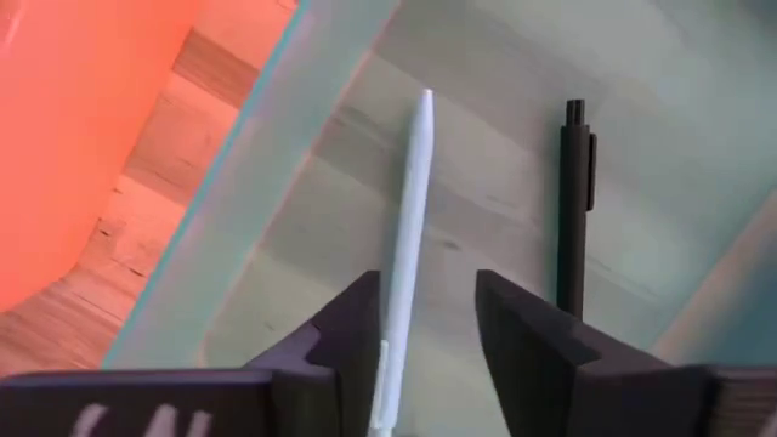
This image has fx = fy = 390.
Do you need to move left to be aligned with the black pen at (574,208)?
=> No
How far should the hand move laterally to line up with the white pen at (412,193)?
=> Left by 0.5 centimeters
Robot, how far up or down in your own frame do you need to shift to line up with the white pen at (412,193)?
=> Up by 1.2 centimeters
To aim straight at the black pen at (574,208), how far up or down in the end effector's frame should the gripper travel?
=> Up by 0.7 centimeters
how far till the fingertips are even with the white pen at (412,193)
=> 4.9 centimeters
